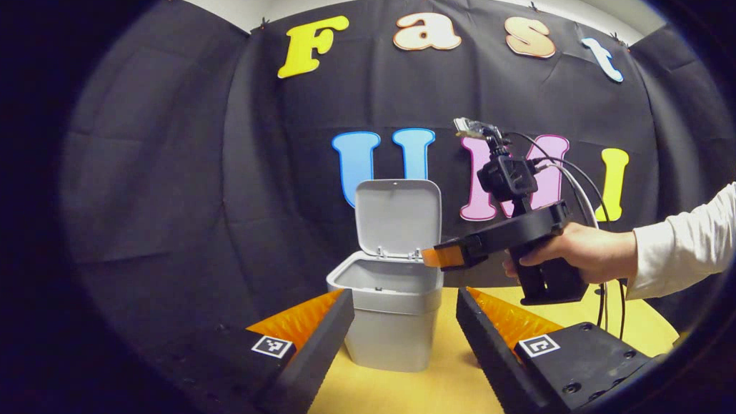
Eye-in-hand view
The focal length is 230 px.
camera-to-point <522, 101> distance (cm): 52.4
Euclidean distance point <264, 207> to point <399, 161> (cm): 56.5
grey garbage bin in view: 1
